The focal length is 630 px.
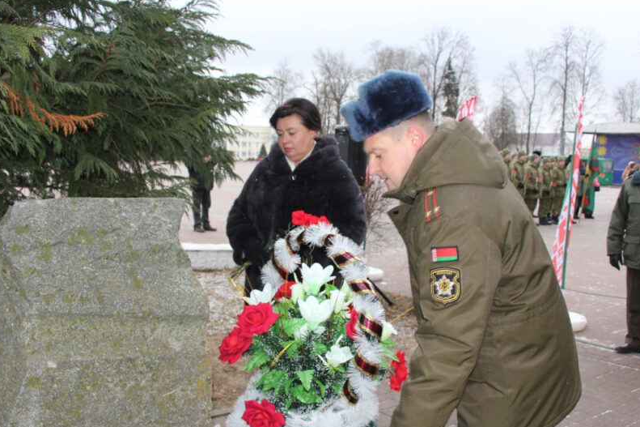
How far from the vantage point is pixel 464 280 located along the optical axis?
1863mm

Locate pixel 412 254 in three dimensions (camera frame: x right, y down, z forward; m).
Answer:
(0.32, 0.14, 2.16)

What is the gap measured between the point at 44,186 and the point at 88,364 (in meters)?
2.23

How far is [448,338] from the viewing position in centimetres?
187

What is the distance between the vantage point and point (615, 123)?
37955mm

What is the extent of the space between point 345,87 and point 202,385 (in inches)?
1847

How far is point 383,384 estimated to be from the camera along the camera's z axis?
5183 millimetres

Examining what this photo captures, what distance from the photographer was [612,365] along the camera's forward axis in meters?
5.94

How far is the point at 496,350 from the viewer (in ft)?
6.77

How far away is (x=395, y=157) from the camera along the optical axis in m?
2.20

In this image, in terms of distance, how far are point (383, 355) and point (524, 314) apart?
617mm

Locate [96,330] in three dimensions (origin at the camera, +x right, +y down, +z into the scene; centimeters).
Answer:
(-82, 43, 231)

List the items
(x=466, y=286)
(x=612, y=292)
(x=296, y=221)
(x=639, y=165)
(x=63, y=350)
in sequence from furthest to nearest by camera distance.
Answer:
(x=639, y=165) > (x=612, y=292) > (x=296, y=221) > (x=63, y=350) > (x=466, y=286)

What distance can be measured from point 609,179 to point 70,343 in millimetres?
37473

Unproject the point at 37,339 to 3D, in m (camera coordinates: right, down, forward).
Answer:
(-1.00, 0.45, 2.21)

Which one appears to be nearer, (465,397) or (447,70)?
(465,397)

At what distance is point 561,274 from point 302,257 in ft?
20.7

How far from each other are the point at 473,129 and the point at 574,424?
130 inches

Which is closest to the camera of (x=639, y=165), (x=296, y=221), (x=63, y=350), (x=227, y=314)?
(x=63, y=350)

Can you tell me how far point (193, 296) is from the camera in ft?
8.19

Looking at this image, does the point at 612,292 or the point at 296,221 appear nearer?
the point at 296,221

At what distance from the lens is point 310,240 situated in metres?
2.88

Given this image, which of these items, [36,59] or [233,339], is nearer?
[233,339]
